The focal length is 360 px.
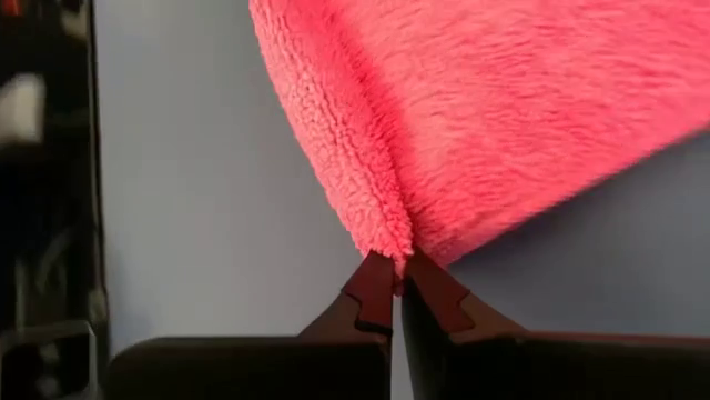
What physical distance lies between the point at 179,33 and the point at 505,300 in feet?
0.732

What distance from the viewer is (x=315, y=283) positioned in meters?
0.153

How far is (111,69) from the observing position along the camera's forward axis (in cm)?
25.5

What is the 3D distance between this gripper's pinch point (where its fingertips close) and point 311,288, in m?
0.057

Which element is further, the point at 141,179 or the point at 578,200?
the point at 141,179

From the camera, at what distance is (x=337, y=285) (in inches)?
5.75

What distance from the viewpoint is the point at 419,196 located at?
0.117 metres

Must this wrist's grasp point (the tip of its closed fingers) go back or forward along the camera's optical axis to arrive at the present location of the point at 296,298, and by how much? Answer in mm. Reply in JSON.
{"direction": "forward", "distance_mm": 49}

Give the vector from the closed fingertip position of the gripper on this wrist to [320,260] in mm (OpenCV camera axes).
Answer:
(-26, 6, 42)

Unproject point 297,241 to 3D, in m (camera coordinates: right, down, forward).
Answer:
(-0.026, 0.018, 0.158)

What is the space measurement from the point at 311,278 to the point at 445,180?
7.3 cm

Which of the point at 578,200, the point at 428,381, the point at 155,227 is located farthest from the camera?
the point at 155,227

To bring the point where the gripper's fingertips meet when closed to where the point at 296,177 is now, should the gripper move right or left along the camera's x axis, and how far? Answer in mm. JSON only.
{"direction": "left", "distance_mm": 37}

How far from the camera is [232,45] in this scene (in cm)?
18.5

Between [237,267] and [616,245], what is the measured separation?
0.155 m

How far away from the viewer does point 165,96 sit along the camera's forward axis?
0.217 m

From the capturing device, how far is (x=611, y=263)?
0.320ft

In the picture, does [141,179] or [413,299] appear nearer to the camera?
[413,299]

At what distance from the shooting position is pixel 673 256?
0.091 m

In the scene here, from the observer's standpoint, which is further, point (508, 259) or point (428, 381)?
point (508, 259)

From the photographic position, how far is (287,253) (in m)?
0.161

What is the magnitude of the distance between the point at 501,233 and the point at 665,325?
4.5cm

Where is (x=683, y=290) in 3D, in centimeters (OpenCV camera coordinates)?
(8.2, 2.2, 8.9)

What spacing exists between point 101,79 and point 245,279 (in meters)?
0.205

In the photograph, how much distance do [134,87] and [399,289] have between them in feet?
0.781

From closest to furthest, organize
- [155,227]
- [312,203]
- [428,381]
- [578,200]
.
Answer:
1. [428,381]
2. [578,200]
3. [312,203]
4. [155,227]

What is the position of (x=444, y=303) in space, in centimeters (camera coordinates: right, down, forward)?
(1.7, 2.0, 6.9)
